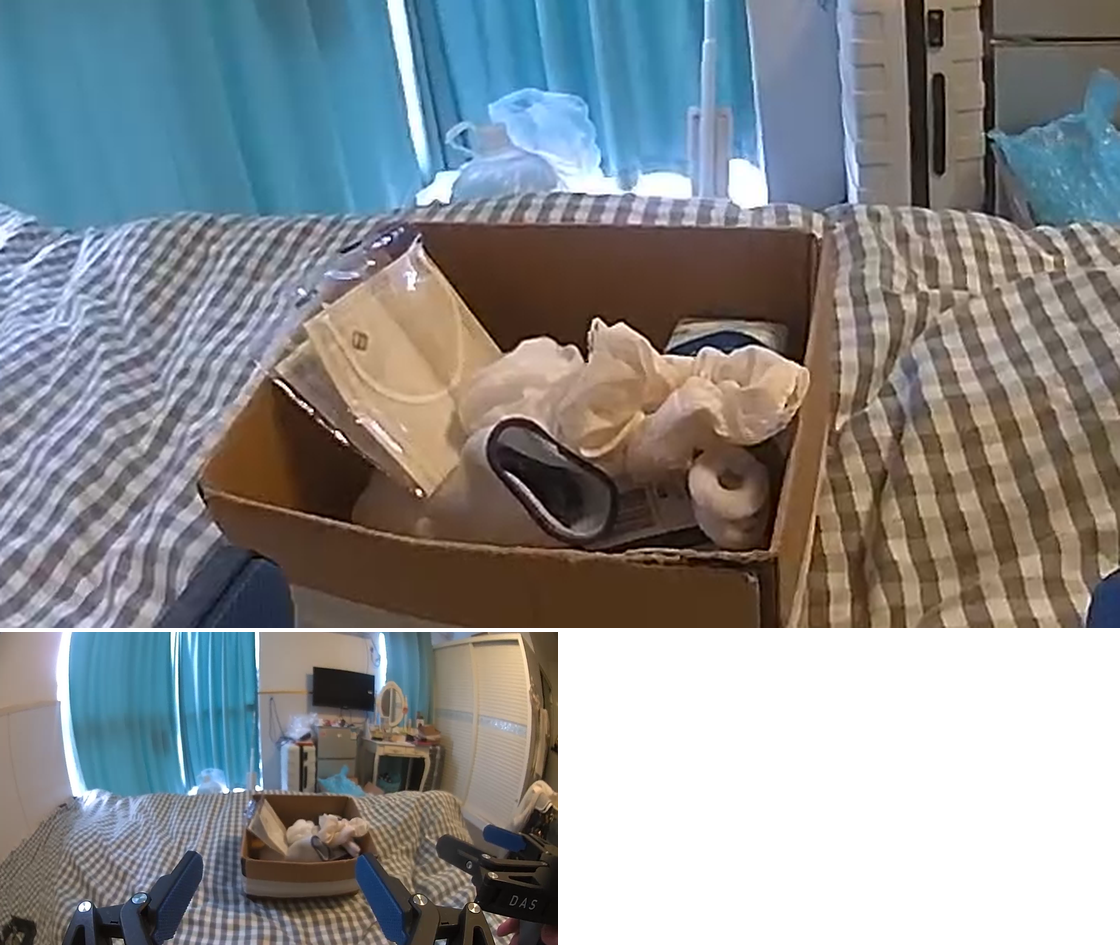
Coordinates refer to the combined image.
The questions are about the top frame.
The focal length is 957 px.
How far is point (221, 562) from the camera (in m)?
0.098
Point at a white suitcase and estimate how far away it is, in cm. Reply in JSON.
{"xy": [904, 87], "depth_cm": 183.3}
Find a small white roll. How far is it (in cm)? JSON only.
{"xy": [735, 487], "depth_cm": 33.5}
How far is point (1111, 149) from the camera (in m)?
1.513
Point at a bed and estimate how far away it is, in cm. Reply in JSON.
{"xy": [1082, 515], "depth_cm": 37.9}
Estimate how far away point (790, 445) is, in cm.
33.2
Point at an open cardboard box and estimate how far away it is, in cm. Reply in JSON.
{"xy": [527, 606], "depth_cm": 30.4}
